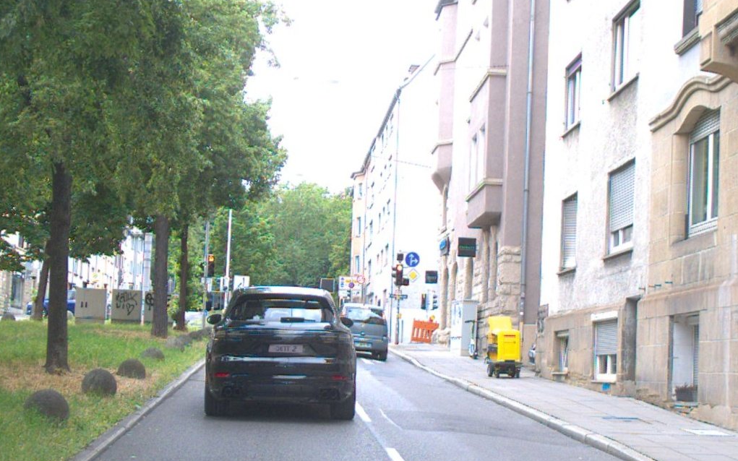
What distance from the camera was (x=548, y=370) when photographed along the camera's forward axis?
28671 millimetres

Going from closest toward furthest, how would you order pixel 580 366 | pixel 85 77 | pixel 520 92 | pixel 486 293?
pixel 85 77
pixel 580 366
pixel 520 92
pixel 486 293

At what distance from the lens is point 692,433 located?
16.2 m

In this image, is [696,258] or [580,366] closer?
[696,258]

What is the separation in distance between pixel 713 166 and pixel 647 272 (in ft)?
9.46

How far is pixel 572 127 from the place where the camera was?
28.4 meters

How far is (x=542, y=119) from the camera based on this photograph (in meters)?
35.7

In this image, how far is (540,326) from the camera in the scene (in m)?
29.8

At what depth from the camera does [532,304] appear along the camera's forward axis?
35.0 m

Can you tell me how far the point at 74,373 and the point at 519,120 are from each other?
20.6 m

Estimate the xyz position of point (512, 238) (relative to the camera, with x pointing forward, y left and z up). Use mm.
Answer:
(35261, -4279, -217)

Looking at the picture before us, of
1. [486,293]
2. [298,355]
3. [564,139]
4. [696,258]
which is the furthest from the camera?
[486,293]

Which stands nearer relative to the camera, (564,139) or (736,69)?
(736,69)

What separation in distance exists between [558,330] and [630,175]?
577cm

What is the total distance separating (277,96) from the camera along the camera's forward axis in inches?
1702

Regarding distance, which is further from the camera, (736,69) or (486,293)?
(486,293)

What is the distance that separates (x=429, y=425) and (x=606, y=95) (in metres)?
11.7

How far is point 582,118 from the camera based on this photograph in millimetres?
27165

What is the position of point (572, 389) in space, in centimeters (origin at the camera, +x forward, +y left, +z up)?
(2398, -414, -310)

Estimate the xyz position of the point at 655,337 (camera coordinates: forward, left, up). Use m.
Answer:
(20.73, -5.03, -1.80)

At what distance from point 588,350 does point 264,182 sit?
703 inches

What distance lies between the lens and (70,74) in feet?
41.9

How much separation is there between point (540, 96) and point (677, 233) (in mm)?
15936
